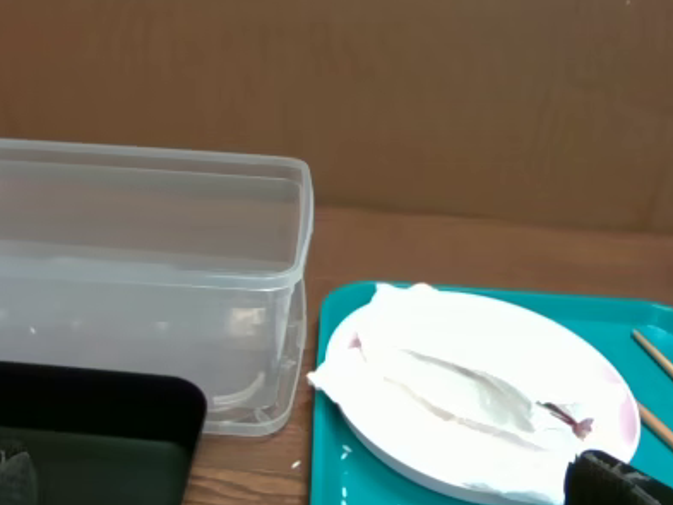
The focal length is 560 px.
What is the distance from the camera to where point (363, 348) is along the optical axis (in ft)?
1.23

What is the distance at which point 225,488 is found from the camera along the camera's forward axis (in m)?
0.28

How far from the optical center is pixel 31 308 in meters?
0.28

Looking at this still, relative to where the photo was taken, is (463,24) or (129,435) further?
(463,24)

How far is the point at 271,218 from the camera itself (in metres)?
0.45

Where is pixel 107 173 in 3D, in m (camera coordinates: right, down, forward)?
(-0.178, -0.061, 0.422)

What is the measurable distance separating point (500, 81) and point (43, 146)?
41.8cm

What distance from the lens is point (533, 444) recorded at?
31.3 cm

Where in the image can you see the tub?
(47,257)

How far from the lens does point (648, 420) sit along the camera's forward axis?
35.1 cm

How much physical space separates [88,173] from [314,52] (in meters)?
0.25

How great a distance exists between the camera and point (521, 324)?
0.42m

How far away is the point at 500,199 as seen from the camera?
24.40 inches

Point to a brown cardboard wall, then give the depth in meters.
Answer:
(439,69), 0.555 meters

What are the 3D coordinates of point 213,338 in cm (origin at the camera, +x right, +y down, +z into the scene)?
(-6.4, 4.4, 28.3)

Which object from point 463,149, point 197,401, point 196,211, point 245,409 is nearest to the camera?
point 197,401

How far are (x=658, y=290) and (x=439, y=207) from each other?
0.23 metres

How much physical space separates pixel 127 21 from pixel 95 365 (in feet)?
1.29

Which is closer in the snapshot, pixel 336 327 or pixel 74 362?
pixel 74 362
